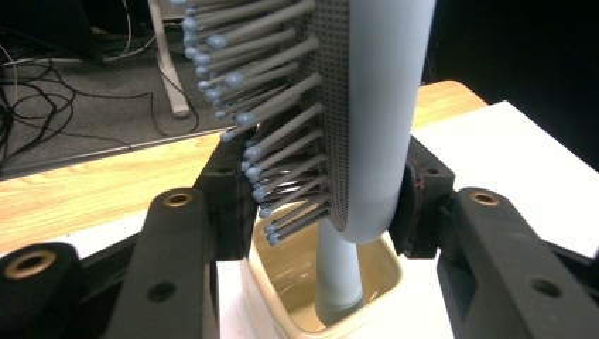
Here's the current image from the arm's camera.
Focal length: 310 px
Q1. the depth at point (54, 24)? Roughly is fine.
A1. 1.23 m.

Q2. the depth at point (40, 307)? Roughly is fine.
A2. 0.05 m.

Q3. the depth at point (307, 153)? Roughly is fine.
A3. 0.09 m.

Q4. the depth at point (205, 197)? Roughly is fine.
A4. 0.08 m.

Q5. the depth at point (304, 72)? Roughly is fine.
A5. 0.07 m.

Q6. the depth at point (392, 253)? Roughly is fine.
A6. 0.18 m.

